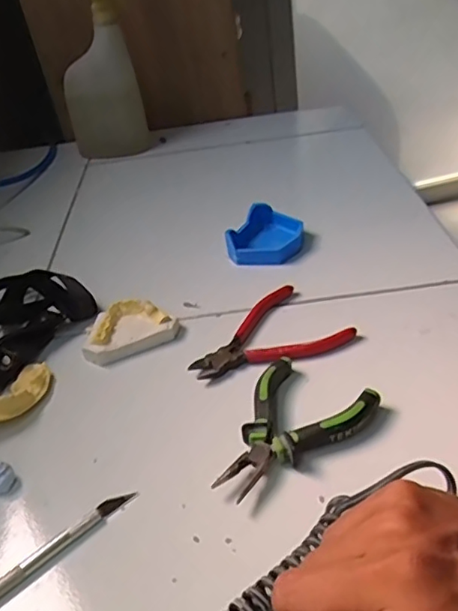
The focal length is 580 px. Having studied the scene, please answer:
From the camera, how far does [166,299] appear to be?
94.1 cm

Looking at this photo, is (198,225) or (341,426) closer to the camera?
(341,426)

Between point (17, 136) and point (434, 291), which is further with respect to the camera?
point (17, 136)

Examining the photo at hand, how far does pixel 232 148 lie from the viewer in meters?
0.79

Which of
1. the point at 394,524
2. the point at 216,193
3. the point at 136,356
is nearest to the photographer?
the point at 394,524

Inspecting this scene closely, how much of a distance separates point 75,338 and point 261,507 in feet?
0.76

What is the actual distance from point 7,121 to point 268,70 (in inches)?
34.27

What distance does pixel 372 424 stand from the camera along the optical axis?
0.38 metres

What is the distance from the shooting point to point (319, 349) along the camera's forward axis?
435 mm

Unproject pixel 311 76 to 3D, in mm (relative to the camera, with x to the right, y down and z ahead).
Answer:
(230, -638, 1593)

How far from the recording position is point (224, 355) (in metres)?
0.43

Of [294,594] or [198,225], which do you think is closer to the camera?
[294,594]

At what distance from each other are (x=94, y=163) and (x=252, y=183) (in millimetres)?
230

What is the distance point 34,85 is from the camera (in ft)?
2.70

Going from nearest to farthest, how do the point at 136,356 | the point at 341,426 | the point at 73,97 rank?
the point at 341,426
the point at 136,356
the point at 73,97

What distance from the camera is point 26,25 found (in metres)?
0.77

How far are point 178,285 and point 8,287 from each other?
0.42 m

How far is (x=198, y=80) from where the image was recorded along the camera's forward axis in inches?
32.55

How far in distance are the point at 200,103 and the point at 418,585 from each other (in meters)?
0.77

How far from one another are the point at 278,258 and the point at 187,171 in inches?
13.68

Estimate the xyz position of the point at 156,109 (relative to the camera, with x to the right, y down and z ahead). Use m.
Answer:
(-0.109, -0.294, 0.856)

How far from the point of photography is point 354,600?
22.3 cm

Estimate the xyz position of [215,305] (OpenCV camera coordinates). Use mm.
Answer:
(-22, 0, 943)
